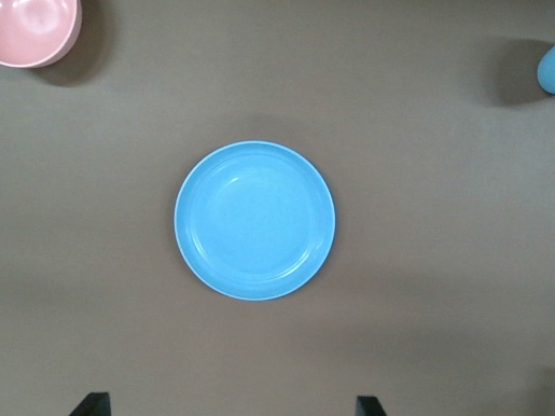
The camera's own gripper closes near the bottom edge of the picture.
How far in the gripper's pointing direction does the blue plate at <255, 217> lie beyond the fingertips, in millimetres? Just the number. 378
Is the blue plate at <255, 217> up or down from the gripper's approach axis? up
